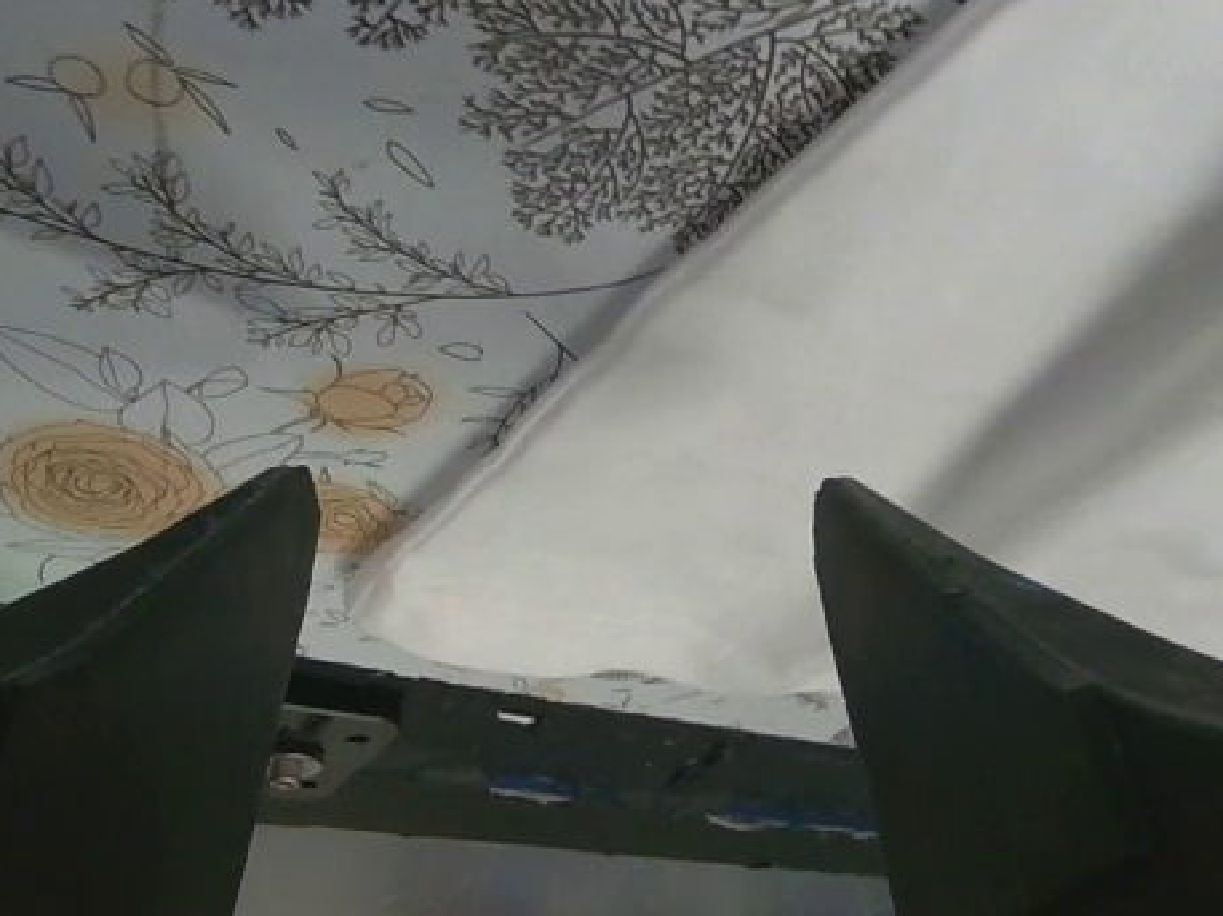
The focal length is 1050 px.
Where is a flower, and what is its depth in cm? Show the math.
Pixel: (367, 399)
Opposite edges: (306, 391), (427, 407)
Size in the image = √((427 − 306)² + (407 − 391)²) = 122 px
Actual size ≈ 2.1 cm
Depth = focal length × actual size / size in the image = 1050 × 2.1 / 122 = 18.1 cm
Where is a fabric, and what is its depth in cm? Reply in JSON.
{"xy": [1098, 295], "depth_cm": 16.6}
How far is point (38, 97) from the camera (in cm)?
12.8
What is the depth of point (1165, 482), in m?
0.215
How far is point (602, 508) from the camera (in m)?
0.204
